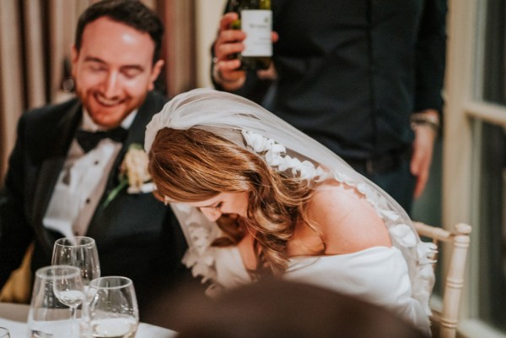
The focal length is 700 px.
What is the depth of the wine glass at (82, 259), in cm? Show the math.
Edge pixels: (85, 236), (85, 288)
Actual size: about 9.6 cm
Apparent size = 288 - 236 = 52 px
Distance from the camera = focal length * actual size / apparent size = 700 * 9.6 / 52 = 129.2 cm
